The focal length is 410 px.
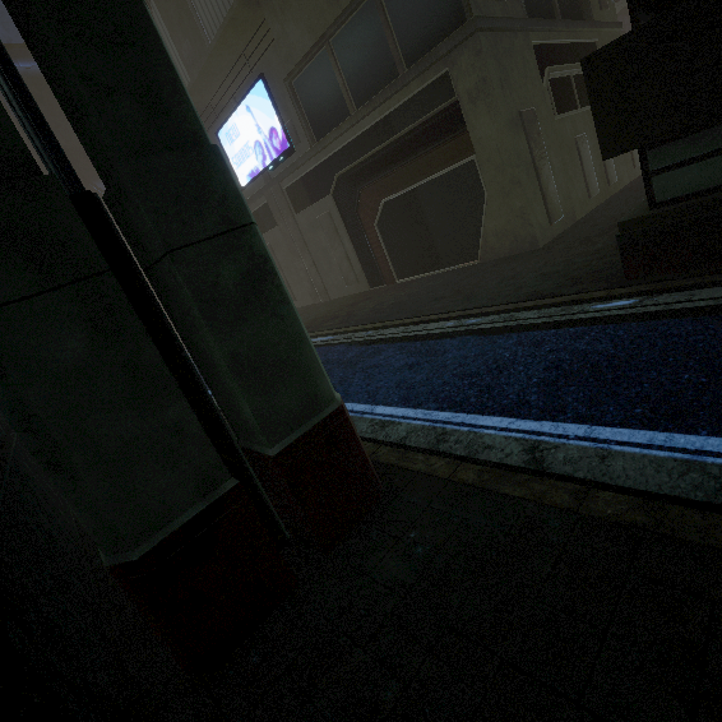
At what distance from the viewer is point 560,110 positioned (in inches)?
536

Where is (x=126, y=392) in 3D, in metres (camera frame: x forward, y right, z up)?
(2.83, -1.58, -0.21)

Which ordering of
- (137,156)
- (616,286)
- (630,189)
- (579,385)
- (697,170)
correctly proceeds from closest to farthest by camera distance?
(137,156) < (579,385) < (697,170) < (616,286) < (630,189)

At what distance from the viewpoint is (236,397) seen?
346 cm

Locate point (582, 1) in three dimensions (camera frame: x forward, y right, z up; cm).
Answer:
(1503, 857, 1390)

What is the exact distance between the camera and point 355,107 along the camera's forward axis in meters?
14.4

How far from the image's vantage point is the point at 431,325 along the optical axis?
30.3ft

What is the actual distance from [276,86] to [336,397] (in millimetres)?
17213

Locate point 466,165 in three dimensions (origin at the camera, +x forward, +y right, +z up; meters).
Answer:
(12.43, 3.29, 6.12)

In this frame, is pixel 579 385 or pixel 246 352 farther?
pixel 579 385

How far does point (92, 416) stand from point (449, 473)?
3.05 meters

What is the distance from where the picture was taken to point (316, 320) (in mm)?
16274

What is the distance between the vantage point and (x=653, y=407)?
375 centimetres

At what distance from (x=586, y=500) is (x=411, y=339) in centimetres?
600

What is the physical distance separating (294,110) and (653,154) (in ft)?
47.2

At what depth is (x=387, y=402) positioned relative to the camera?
6.35 meters

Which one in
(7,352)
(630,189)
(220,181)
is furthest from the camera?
(630,189)

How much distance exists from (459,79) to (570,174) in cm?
516

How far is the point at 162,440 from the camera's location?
9.73 ft

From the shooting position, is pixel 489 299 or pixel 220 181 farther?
pixel 489 299

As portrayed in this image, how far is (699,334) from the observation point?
4512 mm

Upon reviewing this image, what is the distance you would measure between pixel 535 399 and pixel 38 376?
14.9 feet

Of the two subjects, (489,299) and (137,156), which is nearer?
(137,156)
